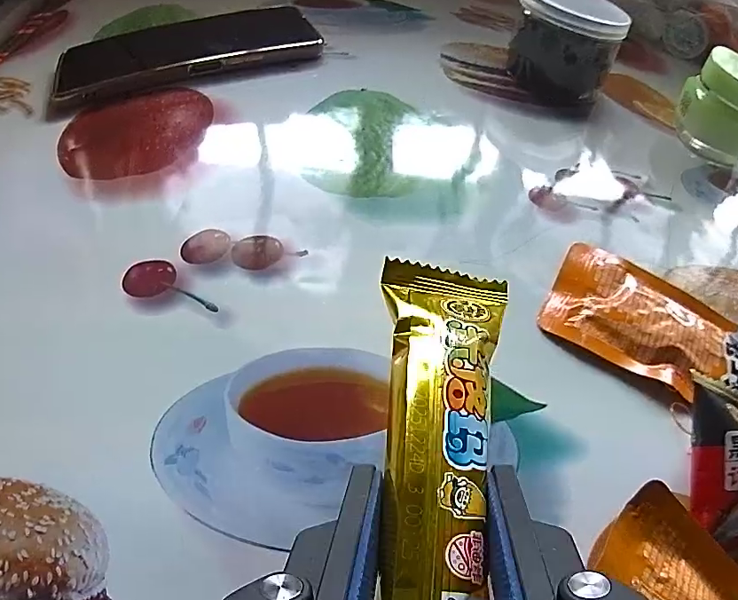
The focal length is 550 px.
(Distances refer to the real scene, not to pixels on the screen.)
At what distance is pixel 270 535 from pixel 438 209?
14.6cm

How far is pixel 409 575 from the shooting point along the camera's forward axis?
0.10 meters

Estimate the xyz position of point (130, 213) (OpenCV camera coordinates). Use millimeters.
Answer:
(-99, -37, 209)

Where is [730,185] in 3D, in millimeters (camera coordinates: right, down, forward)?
(219, -75, 278)

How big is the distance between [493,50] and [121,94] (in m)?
0.24

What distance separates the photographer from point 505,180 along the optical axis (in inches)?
9.62

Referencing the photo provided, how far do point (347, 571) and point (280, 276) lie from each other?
0.422ft

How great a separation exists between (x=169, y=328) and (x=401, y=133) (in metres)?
0.15

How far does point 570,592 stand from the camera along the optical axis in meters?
0.07

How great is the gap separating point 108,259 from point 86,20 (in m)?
0.27

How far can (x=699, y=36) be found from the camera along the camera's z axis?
0.40 meters

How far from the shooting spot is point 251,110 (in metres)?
0.26

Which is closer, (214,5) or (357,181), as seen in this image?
(357,181)

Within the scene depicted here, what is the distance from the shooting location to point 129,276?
0.19 metres

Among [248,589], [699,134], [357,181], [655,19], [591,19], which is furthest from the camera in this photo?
[655,19]

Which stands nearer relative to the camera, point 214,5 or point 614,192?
point 614,192

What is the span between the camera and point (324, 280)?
19.6 centimetres

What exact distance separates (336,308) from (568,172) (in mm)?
145

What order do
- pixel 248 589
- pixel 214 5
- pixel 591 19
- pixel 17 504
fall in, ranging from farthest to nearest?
pixel 214 5 > pixel 591 19 > pixel 17 504 > pixel 248 589

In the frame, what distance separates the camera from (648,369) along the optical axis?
0.18 m

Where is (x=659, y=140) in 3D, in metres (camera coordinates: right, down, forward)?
(0.177, -0.103, 0.295)

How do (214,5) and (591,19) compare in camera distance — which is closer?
(591,19)

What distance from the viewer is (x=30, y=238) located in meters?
0.20
